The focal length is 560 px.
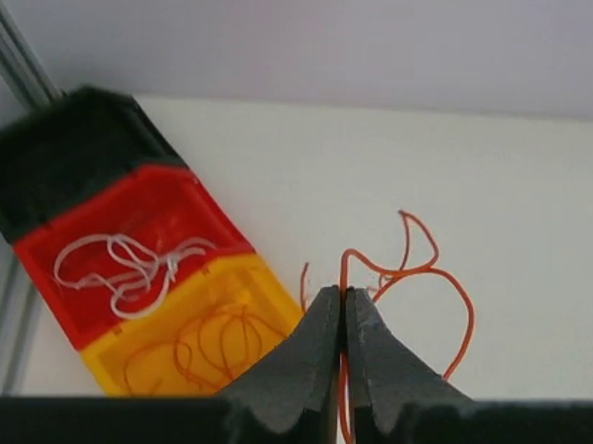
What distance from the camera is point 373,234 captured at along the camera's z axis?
0.603 m

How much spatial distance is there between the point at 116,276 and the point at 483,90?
45.4 centimetres

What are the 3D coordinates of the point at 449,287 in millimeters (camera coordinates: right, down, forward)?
(160, 69, 573)

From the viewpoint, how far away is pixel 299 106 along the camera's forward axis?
68.5 cm

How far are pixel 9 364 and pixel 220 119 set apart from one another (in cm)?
34.1

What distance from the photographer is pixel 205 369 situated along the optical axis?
1.762ft

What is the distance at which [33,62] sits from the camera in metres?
0.649

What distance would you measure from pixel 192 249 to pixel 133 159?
0.136 meters

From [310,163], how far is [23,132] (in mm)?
295

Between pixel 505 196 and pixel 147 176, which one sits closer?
pixel 147 176

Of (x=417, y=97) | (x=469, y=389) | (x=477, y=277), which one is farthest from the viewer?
(x=417, y=97)

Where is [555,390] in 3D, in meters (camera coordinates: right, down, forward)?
(0.254, 0.166, 0.524)

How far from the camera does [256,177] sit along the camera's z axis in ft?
2.097

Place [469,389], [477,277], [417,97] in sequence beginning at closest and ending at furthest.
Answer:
[469,389] → [477,277] → [417,97]

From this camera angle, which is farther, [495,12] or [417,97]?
[417,97]

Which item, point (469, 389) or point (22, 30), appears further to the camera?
point (22, 30)

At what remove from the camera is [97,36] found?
2.012 feet

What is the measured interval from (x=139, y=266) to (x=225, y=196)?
0.392 ft

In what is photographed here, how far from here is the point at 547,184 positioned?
630mm

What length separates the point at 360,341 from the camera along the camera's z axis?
0.101 m

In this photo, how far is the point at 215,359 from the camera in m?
0.541

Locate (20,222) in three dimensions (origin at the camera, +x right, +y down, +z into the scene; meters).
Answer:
(-0.246, 0.000, 0.526)

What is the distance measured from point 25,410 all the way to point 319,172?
612 mm
